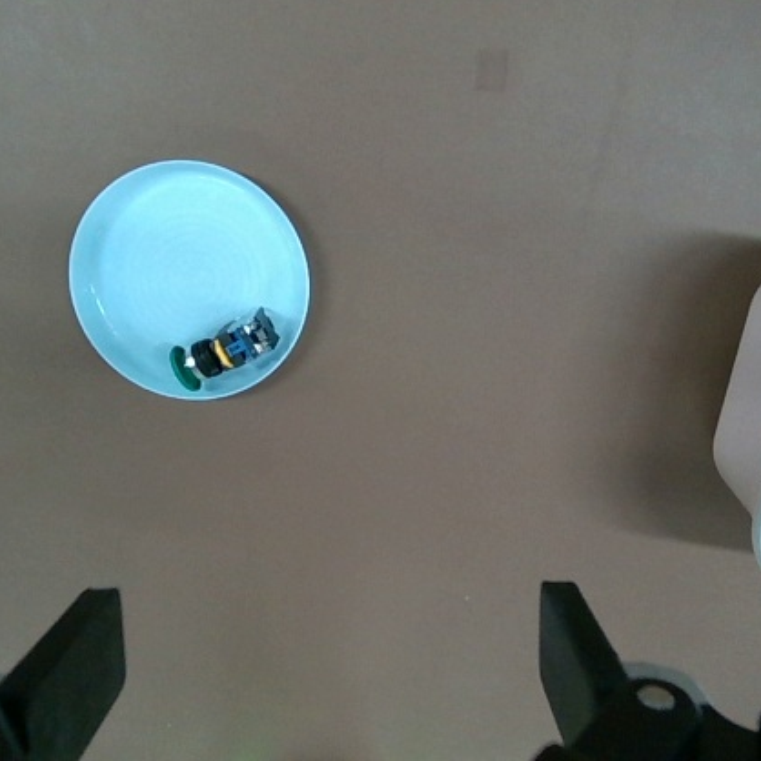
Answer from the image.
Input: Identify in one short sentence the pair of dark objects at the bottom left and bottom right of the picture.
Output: They are the two fingers of the gripper.
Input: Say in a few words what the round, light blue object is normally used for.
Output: Serving or holding food
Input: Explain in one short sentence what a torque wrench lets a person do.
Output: It lets a person tighten a bolt or nut to a specific torque.
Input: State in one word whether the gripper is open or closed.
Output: Open
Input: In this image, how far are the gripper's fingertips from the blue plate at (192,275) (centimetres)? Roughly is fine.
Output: 42
